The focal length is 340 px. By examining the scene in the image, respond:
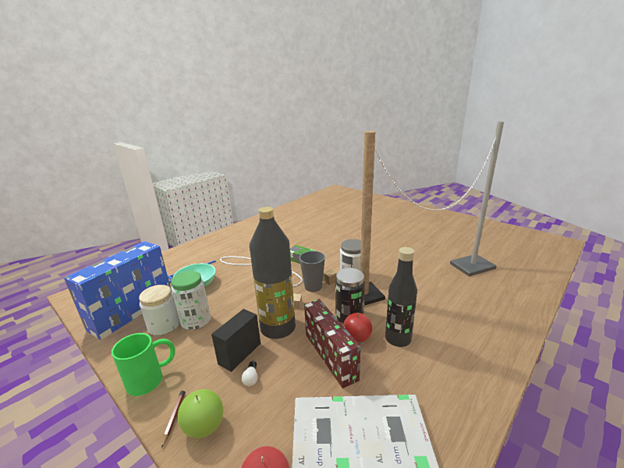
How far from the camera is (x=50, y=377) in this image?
1792 millimetres

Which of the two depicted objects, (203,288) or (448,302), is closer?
(203,288)

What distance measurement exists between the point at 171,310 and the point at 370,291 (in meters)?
0.512

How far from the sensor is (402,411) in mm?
602

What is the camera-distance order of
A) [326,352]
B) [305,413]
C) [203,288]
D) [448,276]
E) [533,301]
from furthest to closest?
1. [448,276]
2. [533,301]
3. [203,288]
4. [326,352]
5. [305,413]

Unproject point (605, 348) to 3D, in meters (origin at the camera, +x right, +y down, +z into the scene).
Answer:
(1.587, 0.618, 1.832)

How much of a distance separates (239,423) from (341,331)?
251mm

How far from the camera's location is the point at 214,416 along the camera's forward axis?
0.571m

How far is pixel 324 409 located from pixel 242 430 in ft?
0.489

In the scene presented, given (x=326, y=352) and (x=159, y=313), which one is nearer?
(x=326, y=352)

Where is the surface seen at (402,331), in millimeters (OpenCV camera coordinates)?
(198, 213, 743)

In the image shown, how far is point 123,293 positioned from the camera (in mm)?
845

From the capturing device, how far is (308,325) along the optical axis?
773 millimetres

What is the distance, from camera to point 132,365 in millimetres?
638

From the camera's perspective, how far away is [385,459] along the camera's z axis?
52.9 centimetres

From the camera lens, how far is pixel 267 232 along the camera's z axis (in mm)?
702

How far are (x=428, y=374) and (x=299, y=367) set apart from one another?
267mm
